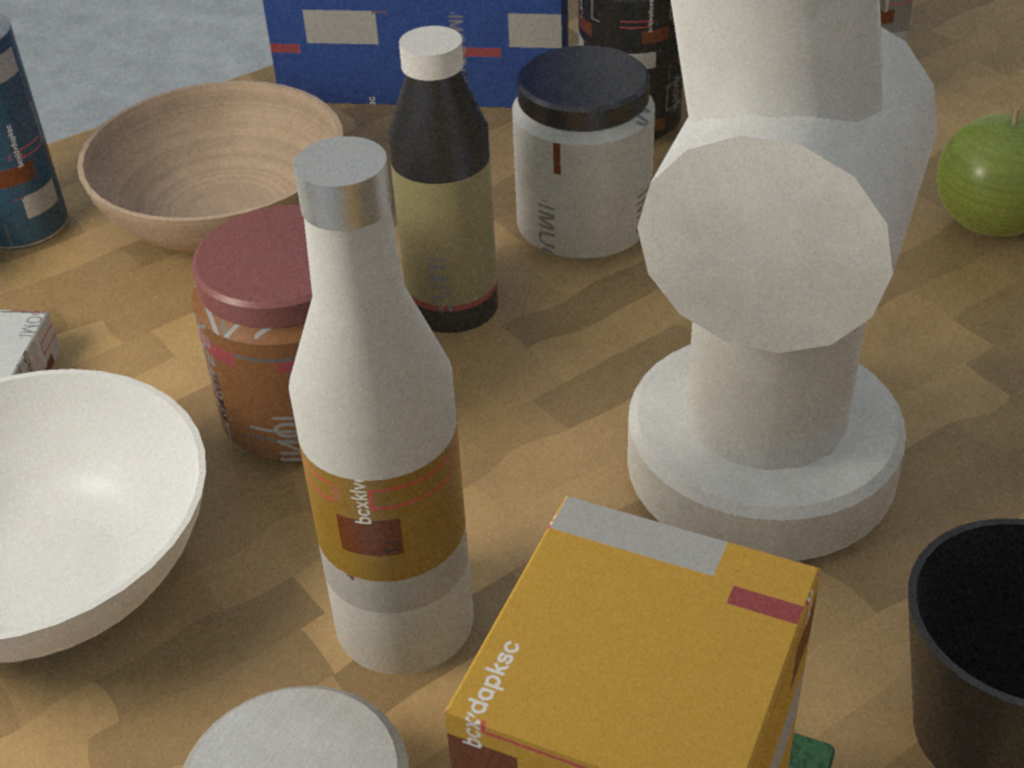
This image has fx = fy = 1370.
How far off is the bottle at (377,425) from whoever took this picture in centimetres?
47.8
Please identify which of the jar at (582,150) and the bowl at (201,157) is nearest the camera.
jar
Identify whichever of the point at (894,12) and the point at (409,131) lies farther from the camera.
point at (894,12)
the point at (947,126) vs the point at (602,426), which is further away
point at (947,126)
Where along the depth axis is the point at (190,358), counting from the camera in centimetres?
73.1
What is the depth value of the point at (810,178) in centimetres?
48.3
